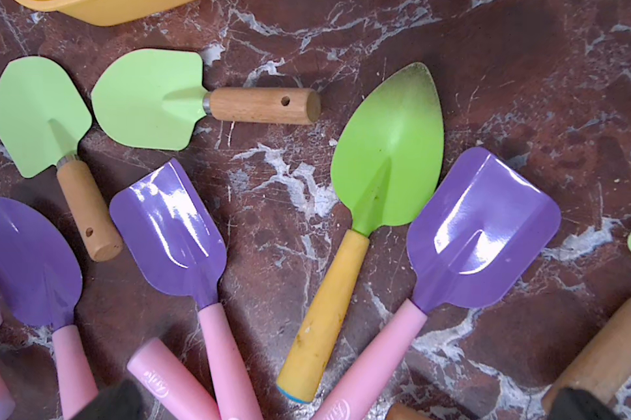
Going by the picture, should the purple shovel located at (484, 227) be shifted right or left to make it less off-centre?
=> Left
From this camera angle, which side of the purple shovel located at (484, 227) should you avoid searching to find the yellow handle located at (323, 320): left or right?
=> Right
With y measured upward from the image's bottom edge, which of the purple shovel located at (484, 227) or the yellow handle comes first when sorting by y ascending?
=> The yellow handle
